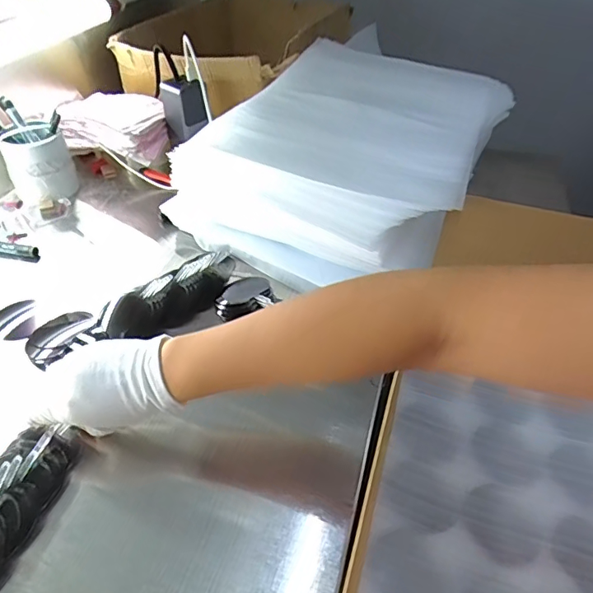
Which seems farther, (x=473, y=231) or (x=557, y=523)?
(x=473, y=231)

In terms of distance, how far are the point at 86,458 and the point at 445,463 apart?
0.328m

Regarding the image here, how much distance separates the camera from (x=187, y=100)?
70.7 centimetres

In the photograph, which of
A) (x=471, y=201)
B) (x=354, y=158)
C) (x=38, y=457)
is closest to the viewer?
(x=38, y=457)

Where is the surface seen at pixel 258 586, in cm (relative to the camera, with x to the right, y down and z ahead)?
(-2.7, 20.6, 33.2)

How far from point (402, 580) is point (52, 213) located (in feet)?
2.094

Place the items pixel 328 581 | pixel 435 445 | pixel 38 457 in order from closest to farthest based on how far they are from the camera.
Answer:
pixel 328 581 → pixel 38 457 → pixel 435 445

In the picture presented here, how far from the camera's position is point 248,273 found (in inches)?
22.87

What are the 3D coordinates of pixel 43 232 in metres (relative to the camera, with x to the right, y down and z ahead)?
(-0.410, -0.103, 0.768)

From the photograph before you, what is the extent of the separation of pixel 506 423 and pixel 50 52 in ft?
2.989

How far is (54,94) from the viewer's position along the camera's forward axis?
0.837m

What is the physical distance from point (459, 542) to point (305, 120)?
517 mm

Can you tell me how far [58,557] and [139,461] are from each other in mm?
104

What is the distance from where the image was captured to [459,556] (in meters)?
0.382

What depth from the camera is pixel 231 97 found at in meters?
0.814

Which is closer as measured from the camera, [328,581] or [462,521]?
[328,581]

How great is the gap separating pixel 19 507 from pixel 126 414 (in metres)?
0.102

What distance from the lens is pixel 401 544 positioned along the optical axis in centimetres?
38.4

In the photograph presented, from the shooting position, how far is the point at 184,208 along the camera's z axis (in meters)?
0.634

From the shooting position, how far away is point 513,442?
45.6cm

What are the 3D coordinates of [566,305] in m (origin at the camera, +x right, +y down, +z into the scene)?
(0.151, 0.005, 0.270)

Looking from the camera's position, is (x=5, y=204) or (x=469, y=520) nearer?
(x=469, y=520)

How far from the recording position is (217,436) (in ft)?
1.588
